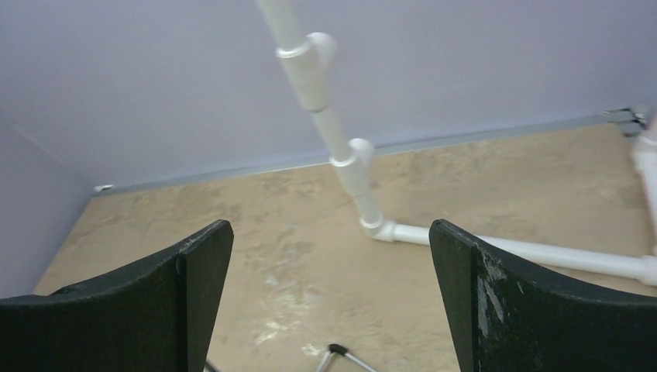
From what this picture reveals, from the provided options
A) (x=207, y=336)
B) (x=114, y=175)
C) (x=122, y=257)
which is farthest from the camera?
(x=114, y=175)

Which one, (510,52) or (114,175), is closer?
(510,52)

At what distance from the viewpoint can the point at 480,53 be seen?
0.513 m

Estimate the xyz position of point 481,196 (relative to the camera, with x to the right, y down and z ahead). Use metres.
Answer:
(0.232, 0.009, 0.530)

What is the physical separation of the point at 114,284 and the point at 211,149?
2.250ft

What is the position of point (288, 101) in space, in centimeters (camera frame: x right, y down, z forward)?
(-8.3, -16.2, 60.8)

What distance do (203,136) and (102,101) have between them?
0.633 ft

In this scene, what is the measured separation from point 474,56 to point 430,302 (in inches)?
14.74

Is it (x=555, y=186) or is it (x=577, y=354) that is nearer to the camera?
(x=577, y=354)

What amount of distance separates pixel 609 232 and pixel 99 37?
812mm

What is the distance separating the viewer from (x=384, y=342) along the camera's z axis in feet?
1.435

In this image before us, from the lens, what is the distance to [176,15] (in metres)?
0.501

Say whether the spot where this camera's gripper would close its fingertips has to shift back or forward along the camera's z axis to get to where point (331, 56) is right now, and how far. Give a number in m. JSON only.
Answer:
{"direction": "forward", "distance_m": 0.179}

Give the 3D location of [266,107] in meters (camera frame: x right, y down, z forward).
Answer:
(-0.127, -0.154, 0.622)

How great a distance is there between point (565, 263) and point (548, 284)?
428 mm

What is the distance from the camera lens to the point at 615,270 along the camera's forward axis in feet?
1.314

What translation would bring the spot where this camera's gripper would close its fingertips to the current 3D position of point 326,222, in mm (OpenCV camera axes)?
(-12, 28, 434)

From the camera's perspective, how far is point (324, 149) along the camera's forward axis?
69.2 centimetres

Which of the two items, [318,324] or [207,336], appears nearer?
[207,336]

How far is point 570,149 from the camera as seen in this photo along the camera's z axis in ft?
1.762

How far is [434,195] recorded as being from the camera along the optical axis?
1.818ft

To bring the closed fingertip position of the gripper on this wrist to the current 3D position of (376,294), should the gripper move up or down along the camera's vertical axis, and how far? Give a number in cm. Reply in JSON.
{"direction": "down", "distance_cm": 12.2}

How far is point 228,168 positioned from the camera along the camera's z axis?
757 millimetres

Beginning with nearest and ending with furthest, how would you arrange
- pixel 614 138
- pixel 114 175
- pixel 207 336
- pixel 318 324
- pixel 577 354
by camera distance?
pixel 577 354 < pixel 207 336 < pixel 318 324 < pixel 614 138 < pixel 114 175

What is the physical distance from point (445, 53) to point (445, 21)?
0.052 m

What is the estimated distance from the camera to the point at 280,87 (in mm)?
587

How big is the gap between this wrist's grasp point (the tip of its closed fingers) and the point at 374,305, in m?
0.353
